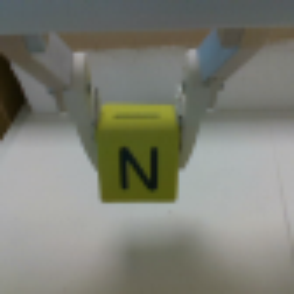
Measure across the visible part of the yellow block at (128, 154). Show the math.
Actual size ~ 4.0 cm
Opposite edges: (99, 154), (176, 154)
Size in pixels = 176 - 99 = 77 px
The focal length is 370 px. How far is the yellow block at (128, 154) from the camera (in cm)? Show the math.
Distance = focal length * actual size / size in pixels = 370 * 4.0 / 77 = 19.2 cm
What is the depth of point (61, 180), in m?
0.260
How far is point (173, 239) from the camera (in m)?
0.216
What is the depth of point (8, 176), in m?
0.267
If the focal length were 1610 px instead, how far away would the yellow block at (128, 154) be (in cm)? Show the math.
Distance = focal length * actual size / size in pixels = 1610 * 4.0 / 77 = 83.6 cm
